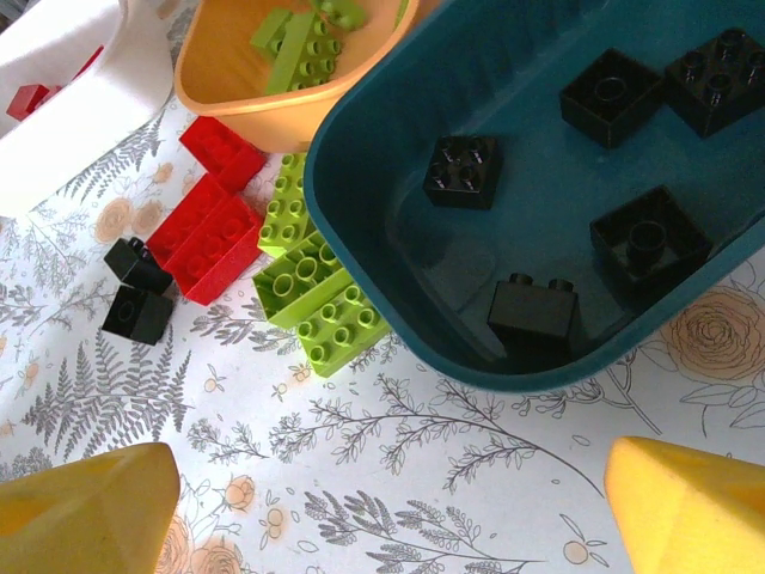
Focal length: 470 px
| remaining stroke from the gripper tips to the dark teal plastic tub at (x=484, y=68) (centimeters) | 20 |
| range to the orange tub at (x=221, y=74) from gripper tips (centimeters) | 30 |
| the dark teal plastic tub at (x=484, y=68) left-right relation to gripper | right |
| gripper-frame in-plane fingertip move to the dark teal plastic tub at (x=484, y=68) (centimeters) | right 5, then up 7 |
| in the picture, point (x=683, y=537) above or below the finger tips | below |
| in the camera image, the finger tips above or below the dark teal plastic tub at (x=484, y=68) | below |
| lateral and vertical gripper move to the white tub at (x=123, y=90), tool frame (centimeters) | left 20, then up 6 |
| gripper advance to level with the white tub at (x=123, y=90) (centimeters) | 32 |
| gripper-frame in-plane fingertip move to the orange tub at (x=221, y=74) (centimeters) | left 11, then up 7 |
